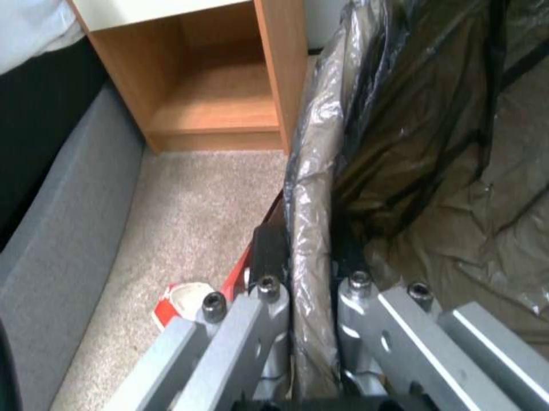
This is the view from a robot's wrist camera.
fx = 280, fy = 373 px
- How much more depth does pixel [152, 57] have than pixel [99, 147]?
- 6.4 in
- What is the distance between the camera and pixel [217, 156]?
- 31.6 in
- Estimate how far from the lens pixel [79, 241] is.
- 23.4 in
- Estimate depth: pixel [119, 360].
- 22.7 in
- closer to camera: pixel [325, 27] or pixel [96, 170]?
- pixel [96, 170]
